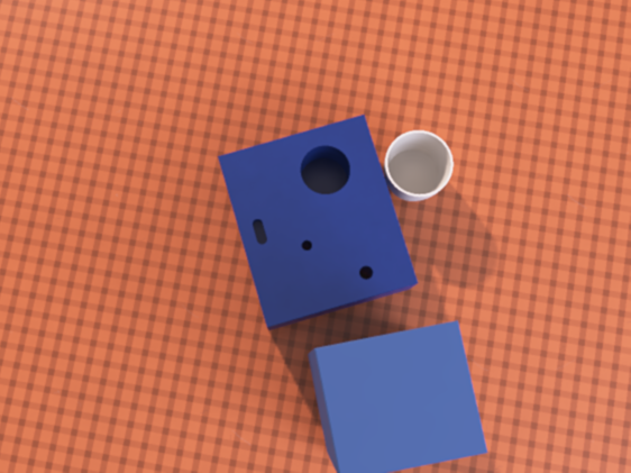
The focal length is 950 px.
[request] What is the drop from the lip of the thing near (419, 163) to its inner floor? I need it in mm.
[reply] 47 millimetres
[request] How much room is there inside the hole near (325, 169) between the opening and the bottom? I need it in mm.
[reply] 49 millimetres
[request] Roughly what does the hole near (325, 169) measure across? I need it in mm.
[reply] 43 millimetres
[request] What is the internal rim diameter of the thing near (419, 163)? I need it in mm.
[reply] 55 millimetres
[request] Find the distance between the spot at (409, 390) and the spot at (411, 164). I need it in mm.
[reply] 293 millimetres
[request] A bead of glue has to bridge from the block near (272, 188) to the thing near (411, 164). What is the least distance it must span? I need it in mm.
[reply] 4 millimetres
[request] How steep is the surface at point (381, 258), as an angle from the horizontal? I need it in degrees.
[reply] 0°
